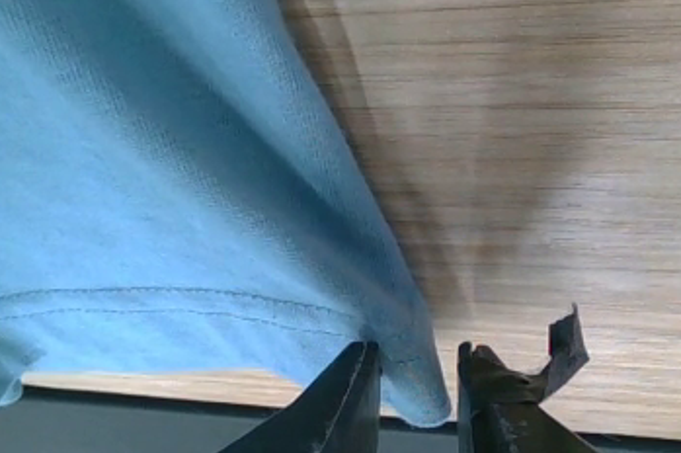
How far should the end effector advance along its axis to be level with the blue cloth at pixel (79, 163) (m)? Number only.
0.023
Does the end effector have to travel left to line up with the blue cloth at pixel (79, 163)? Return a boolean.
true
